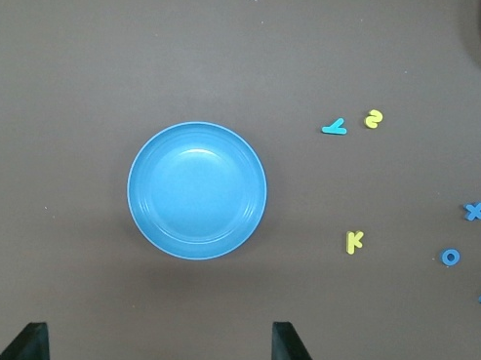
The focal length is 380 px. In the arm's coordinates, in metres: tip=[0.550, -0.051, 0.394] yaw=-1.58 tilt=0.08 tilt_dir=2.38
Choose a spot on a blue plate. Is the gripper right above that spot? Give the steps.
Blue plate: pixel (196, 191)
Going straight down, the gripper lands at: (193, 190)
Gap right in the picture ≈ 0.004 m
Gap up in the picture ≈ -0.003 m
Picture right, in the arm's axes = (cos(yaw), sin(yaw)) = (cos(-1.58), sin(-1.58)) = (-0.009, -1.000)
Picture up, in the arm's axes = (-sin(yaw), cos(yaw)) = (1.000, -0.009)
Move = gap right · picture right + gap up · picture up = 0.004 · (-0.009, -1.000) + (-0.003) · (1.000, -0.009) = (-0.003, -0.004) m
New position = tip + move = (0.550, -0.051) + (-0.003, -0.004) = (0.547, -0.055) m
Length of the move = √((-0.003)² + (-0.004)²) = 0.005 m
Lined up (within 0.02 m)? 0.005 < 0.02, so yes
